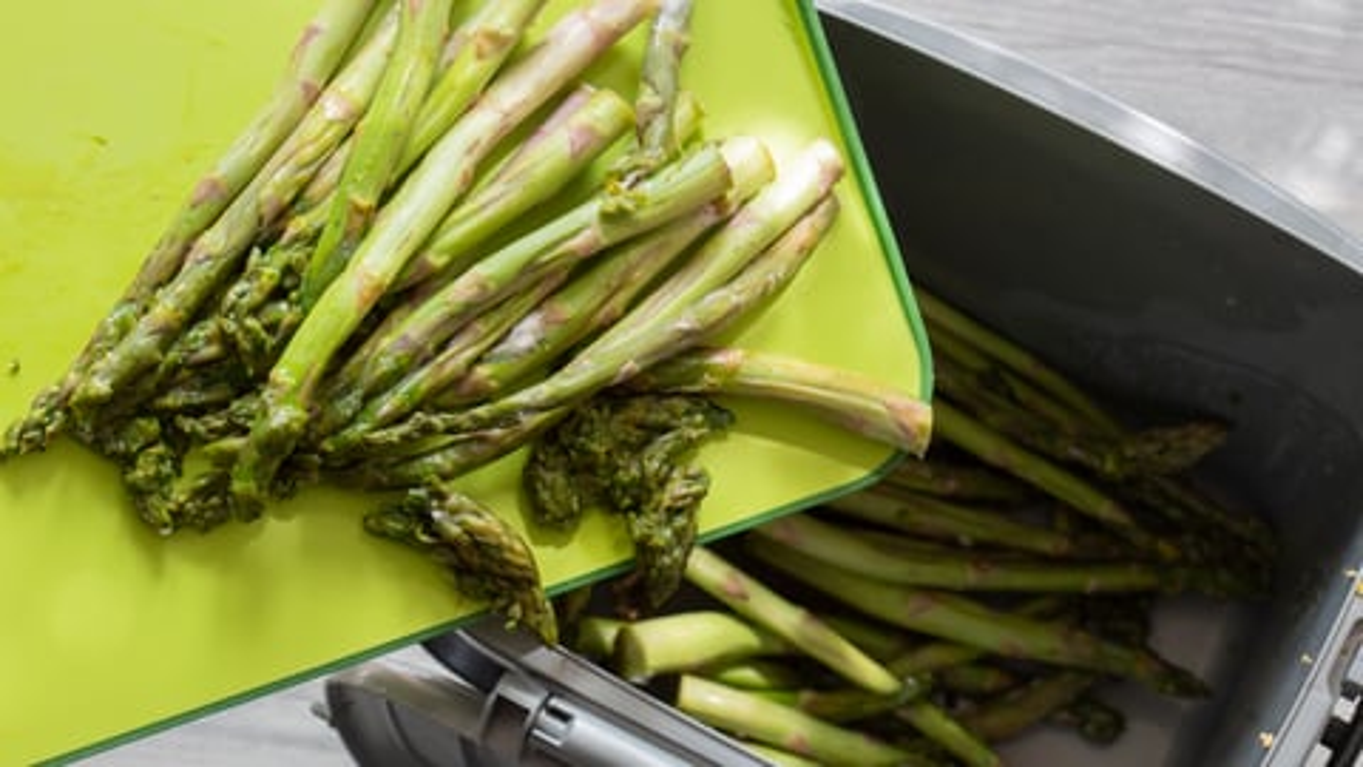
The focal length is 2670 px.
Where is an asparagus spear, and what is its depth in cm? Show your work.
Position in the image: (981, 566)
Edges: (753, 532), (1242, 595)
Apparent size = √((1242 − 753)² + (595 − 532)²) = 493 px
True size ≈ 14.5 cm
Depth = focal length × true size / apparent size = 2670 × 14.5 / 493 = 78.5 cm
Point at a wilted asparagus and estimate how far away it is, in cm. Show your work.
Position in the image: (628, 478)
Edges: (586, 404), (682, 572)
Apparent size = √((682 − 586)² + (572 − 404)²) = 193 px
True size ≈ 4.9 cm
Depth = focal length × true size / apparent size = 2670 × 4.9 / 193 = 67.8 cm
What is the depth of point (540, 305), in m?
0.667
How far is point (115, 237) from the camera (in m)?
0.661
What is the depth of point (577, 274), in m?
0.671
